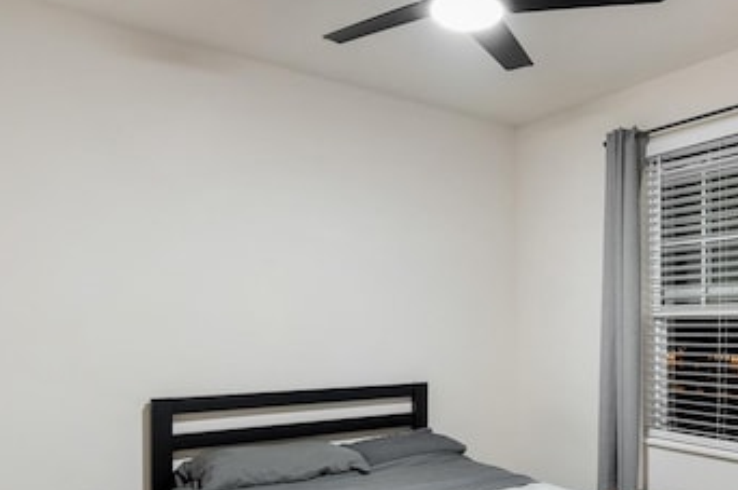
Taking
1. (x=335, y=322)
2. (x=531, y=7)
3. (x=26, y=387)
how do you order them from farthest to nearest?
(x=335, y=322) > (x=26, y=387) > (x=531, y=7)

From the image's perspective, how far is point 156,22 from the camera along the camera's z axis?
3234 millimetres

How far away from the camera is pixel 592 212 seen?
3.66 meters

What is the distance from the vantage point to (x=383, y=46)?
10.7ft

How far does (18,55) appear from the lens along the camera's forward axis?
10.1 feet

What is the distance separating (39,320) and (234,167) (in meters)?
1.08

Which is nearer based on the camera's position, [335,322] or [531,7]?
[531,7]

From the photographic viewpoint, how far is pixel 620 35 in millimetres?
2932

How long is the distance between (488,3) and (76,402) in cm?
233

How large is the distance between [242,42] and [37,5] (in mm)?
789

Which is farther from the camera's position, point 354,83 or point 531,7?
point 354,83

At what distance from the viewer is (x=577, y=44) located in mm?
3054

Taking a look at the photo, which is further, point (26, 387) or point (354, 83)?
point (354, 83)

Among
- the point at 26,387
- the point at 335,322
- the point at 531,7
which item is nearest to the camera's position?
the point at 531,7

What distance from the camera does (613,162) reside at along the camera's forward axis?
11.1ft

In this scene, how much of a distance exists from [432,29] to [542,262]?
1623 mm

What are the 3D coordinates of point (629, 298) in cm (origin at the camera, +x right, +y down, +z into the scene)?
(135, 27, 323)

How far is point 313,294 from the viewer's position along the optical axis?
357 centimetres

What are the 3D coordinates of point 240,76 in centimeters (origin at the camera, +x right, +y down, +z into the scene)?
(-59, -80, 351)

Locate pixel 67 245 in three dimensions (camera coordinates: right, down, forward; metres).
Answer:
(-1.23, 0.02, 3.07)

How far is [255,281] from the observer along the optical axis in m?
3.44

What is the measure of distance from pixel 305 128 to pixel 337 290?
33.9 inches

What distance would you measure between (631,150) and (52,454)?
302 centimetres
